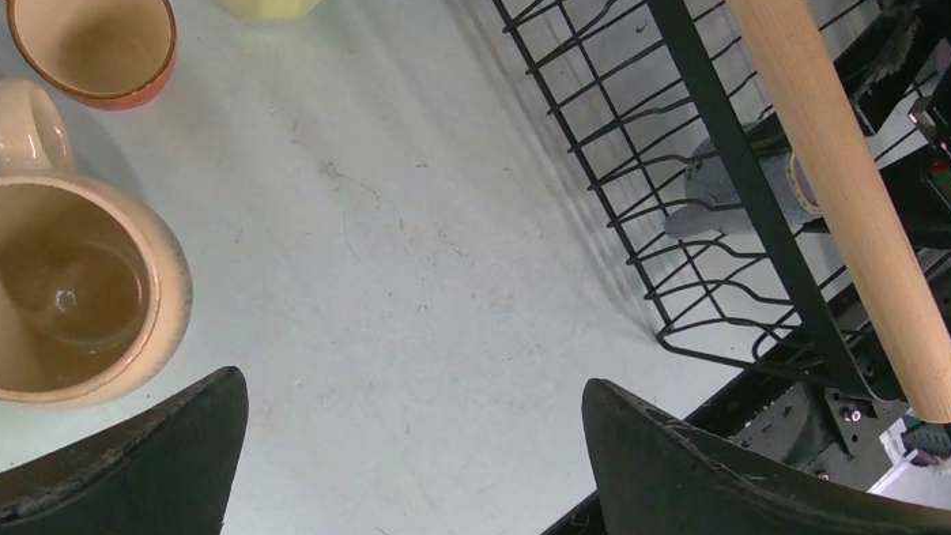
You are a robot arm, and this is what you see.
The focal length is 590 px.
Question: If the tan mug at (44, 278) were moved farther out on its current side of the gripper, which way would it go in the image, left or right?
[a] left [b] right
Answer: [a]

Question: Does the left side of the frame lie nearer to the tan mug than the right side does?
[a] no [b] yes
Answer: [b]

